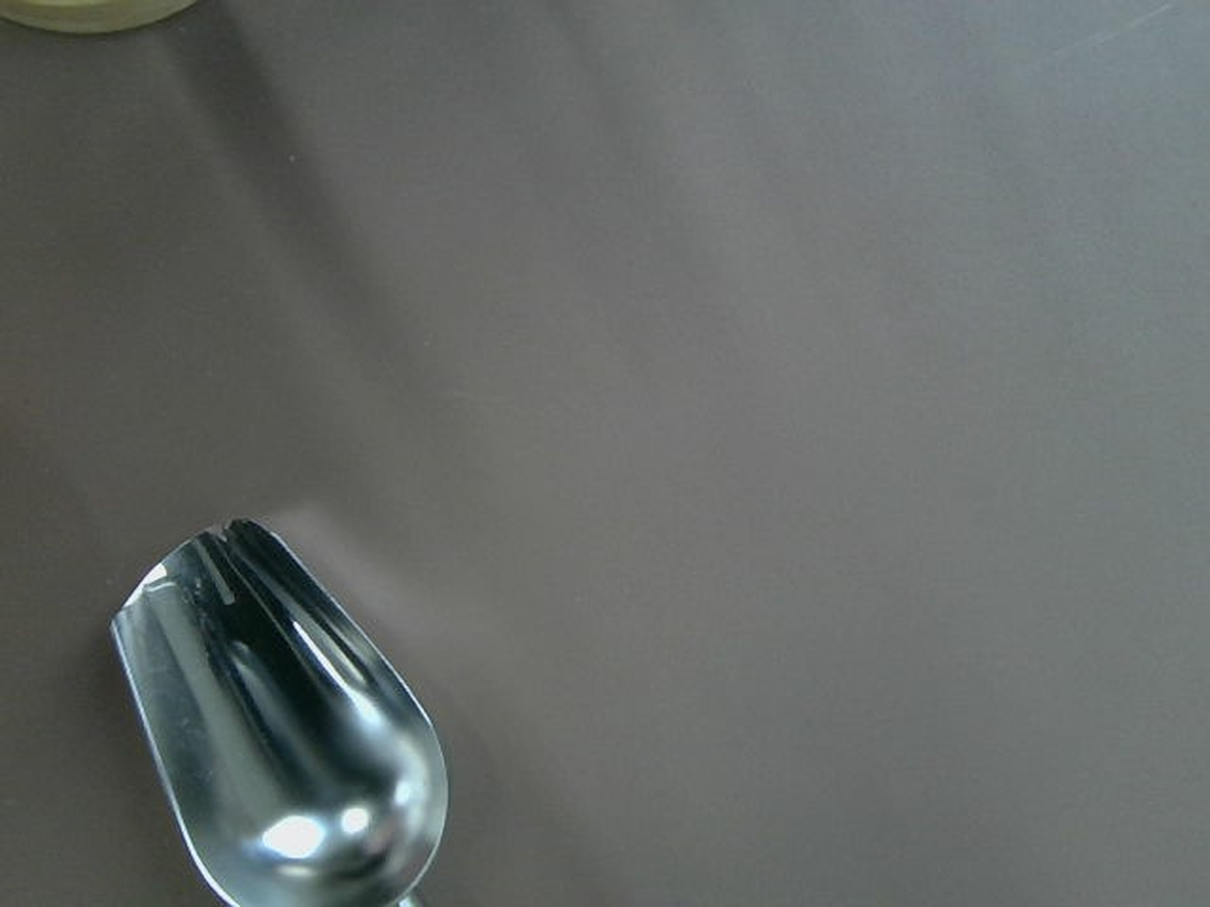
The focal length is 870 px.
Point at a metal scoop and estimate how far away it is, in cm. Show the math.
Pixel: (295, 751)
Endpoints: (162, 775), (404, 682)
Size in the image = √((404 − 162)² + (775 − 682)²) = 259 px
Actual size ≈ 9.0 cm
Depth = focal length × actual size ÷ size in the image = 870 × 9.0 ÷ 259 = 30.2 cm
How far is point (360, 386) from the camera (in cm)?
31.9
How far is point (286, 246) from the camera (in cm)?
31.0
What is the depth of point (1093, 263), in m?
0.325
